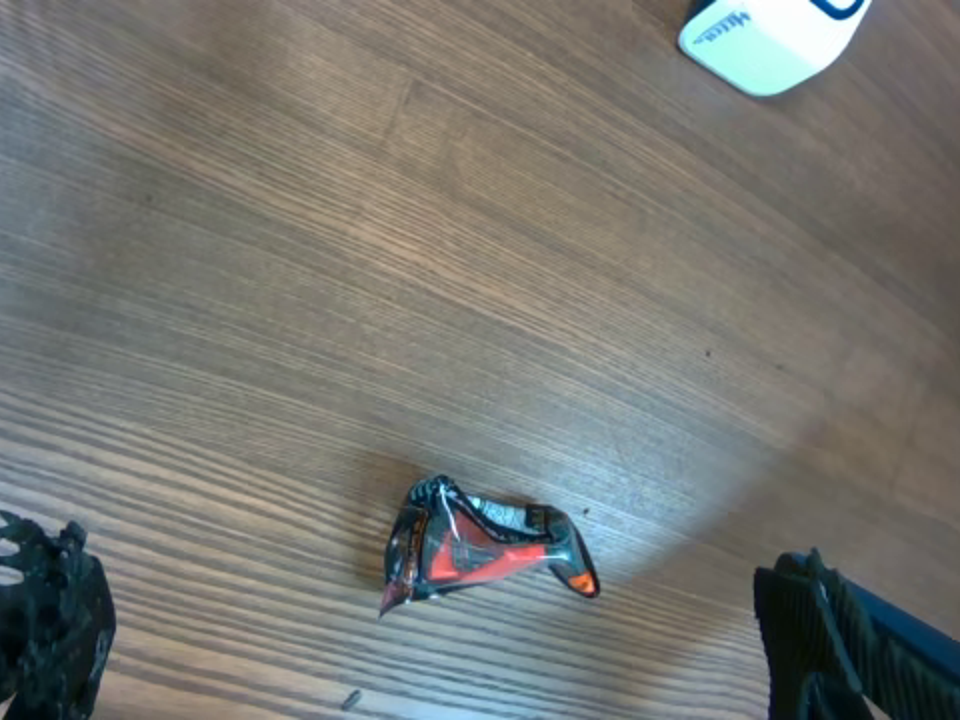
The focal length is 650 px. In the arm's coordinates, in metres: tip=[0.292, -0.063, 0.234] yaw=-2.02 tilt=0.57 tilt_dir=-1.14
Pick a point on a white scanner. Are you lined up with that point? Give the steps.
White scanner: pixel (767, 43)
Spot straight below the gripper: (254, 414)
Error right in the picture ≈ 0.293 m
Error up in the picture ≈ 0.220 m
Picture right, in the arm's axes = (cos(yaw), sin(yaw)) = (cos(-2.02), sin(-2.02)) = (-0.434, -0.901)
Picture up, in the arm's axes = (-sin(yaw), cos(yaw)) = (0.901, -0.434)
Move = error right × picture right + error up × picture up = 0.293 × (-0.434, -0.901) + 0.220 × (0.901, -0.434) = (0.071, -0.359) m
New position = tip + move = (0.292, -0.063) + (0.071, -0.359) = (0.363, -0.422) m
Length of the move = √(0.071² + (-0.359)²) = 0.366 m
Lined up (within 0.02 m)? 0.366 ≥ 0.02, so no
